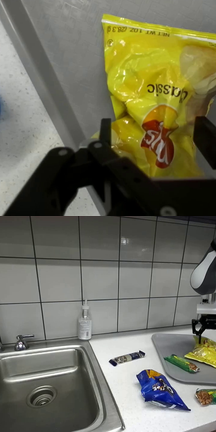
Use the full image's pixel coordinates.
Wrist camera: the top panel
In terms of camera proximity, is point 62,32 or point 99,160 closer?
point 99,160

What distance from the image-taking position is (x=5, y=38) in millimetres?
223

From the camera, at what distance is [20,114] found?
0.825ft

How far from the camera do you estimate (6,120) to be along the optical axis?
0.256 metres

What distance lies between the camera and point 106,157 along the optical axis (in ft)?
0.354

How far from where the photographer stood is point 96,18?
204mm

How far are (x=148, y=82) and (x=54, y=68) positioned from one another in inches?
4.09

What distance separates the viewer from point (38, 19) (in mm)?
210

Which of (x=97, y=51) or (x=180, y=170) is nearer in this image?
(x=180, y=170)

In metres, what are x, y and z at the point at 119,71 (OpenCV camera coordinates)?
(0.010, -0.030, 0.180)

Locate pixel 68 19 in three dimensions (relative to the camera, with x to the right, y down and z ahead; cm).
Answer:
(-3.7, -8.3, 20.7)

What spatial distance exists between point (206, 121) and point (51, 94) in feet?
0.481

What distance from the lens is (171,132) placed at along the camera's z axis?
0.566ft

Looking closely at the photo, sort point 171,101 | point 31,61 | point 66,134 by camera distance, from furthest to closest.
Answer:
point 66,134
point 31,61
point 171,101

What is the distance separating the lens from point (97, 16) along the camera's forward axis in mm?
203

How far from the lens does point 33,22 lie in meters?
0.212

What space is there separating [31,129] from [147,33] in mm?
167

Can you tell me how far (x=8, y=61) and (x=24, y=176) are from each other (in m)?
0.146

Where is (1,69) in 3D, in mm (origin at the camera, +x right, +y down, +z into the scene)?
(-113, -41, 235)

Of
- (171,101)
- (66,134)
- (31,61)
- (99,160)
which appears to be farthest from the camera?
(66,134)

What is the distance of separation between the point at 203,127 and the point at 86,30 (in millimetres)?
136

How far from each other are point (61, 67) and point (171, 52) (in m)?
0.112
